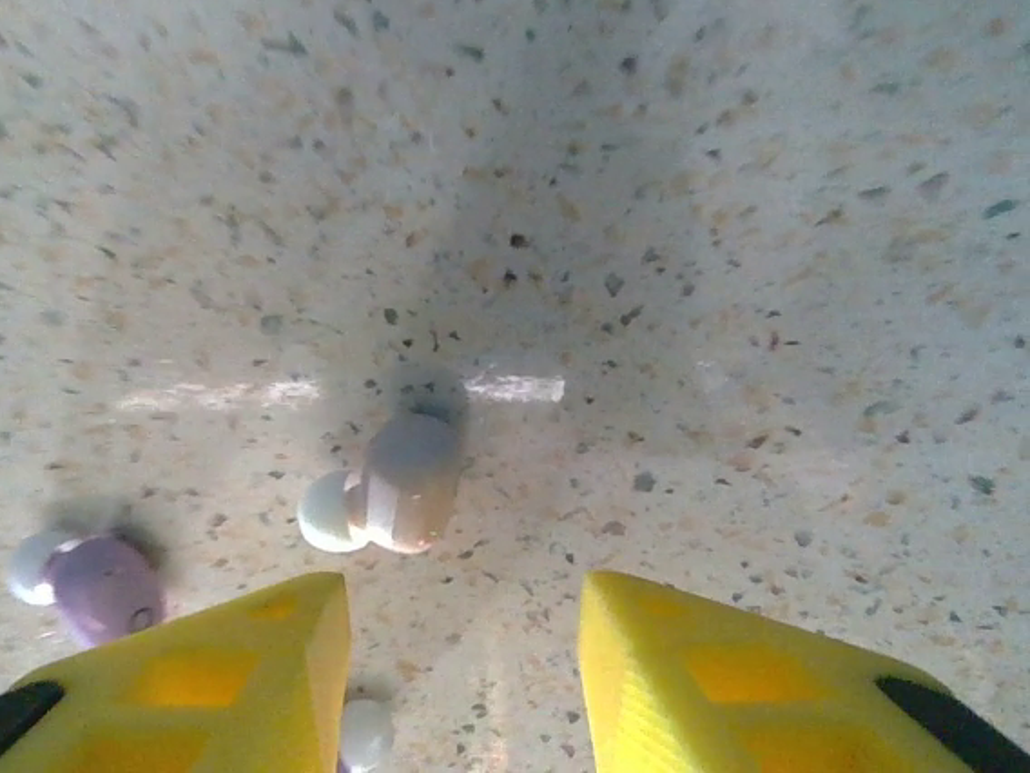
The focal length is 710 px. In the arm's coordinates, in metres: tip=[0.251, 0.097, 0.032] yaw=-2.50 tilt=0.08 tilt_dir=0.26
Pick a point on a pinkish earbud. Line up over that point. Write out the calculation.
Pinkish earbud: pixel (396, 483)
Going straight down, the gripper lands at: (472, 497)
Offset right in the image ≈ -0.010 m
Offset up in the image ≈ 0.012 m
Image right, in the arm's axes = (cos(yaw), sin(yaw)) = (cos(-2.50), sin(-2.50)) = (-0.801, -0.598)
Image up, in the arm's axes = (-sin(yaw), cos(yaw)) = (0.598, -0.801)
Move = offset right × image right + offset up × image up = -0.010 × (-0.801, -0.598) + 0.012 × (0.598, -0.801) = (0.015, -0.004) m
New position = tip + move = (0.251, 0.097) + (0.015, -0.004) = (0.266, 0.093) m
Length of the move = √(0.015² + (-0.004)²) = 0.016 m
Lined up to begin with (within 0.02 m)? 0.016 < 0.02, so yes
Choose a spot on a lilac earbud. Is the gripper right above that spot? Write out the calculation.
Lilac earbud: pixel (97, 583)
Going straight down, the gripper lands at: (472, 497)
Offset right in the image ≈ -0.061 m
Offset up in the image ≈ -0.013 m
Image right, in the arm's axes = (cos(yaw), sin(yaw)) = (cos(-2.50), sin(-2.50)) = (-0.801, -0.598)
Image up, in the arm's axes = (-sin(yaw), cos(yaw)) = (0.598, -0.801)
Move = offset right × image right + offset up × image up = -0.061 × (-0.801, -0.598) + (-0.013) × (0.598, -0.801) = (0.041, 0.047) m
New position = tip + move = (0.251, 0.097) + (0.041, 0.047) = (0.292, 0.144) m
Length of the move = √(0.041² + 0.047²) = 0.062 m
Lined up (within 0.02 m)? 0.062 ≥ 0.02, so no
